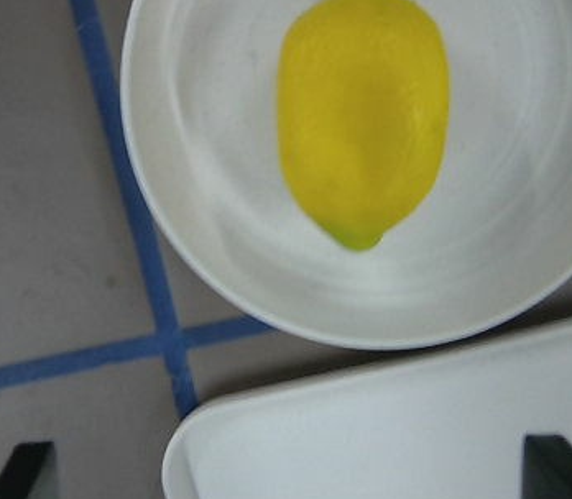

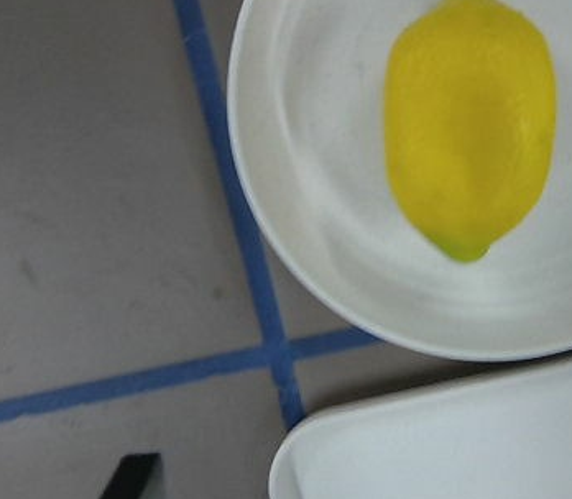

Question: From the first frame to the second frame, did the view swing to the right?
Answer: no

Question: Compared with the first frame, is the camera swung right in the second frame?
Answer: no

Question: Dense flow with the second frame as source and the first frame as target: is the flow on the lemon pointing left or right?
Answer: left

